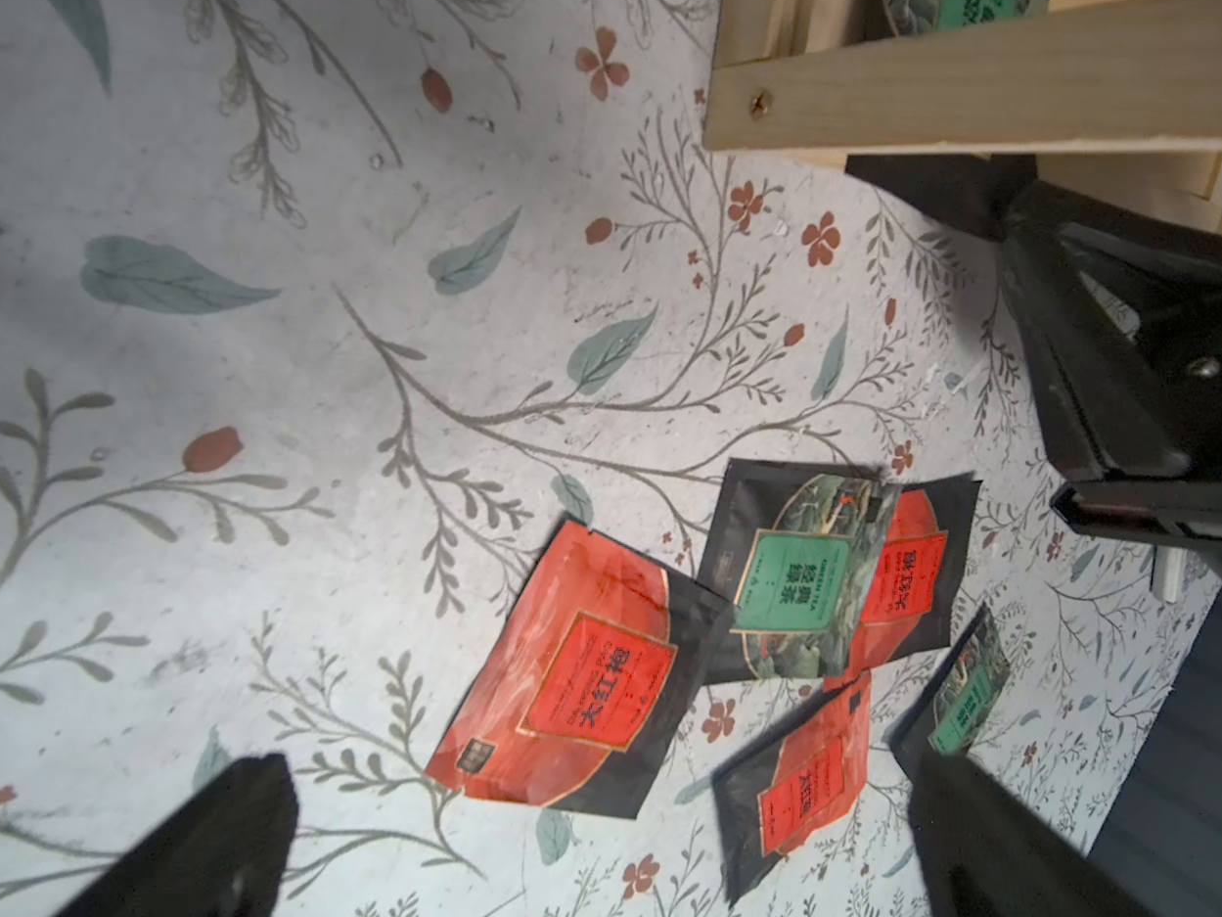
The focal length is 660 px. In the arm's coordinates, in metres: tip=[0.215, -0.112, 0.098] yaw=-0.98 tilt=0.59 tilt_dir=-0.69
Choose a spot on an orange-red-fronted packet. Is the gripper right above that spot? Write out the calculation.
Orange-red-fronted packet: pixel (578, 699)
Going straight down, the gripper lands at: (409, 538)
Offset right in the image ≈ 0.047 m
Offset up in the image ≈ -0.064 m
Image right, in the arm's axes = (cos(yaw), sin(yaw)) = (cos(-0.98), sin(-0.98)) = (0.557, -0.830)
Image up, in the arm's axes = (-sin(yaw), cos(yaw)) = (0.830, 0.557)
Move = offset right * image right + offset up * image up = 0.047 * (0.557, -0.830) + (-0.064) * (0.830, 0.557) = (-0.027, -0.075) m
Goal = tip + move = (0.215, -0.112) + (-0.027, -0.075) = (0.188, -0.187) m
Distance to move = sqrt((-0.027)^2 + (-0.075)^2) = 0.080 m
Lined up (within 0.02 m)? 0.080 >= 0.02, so no
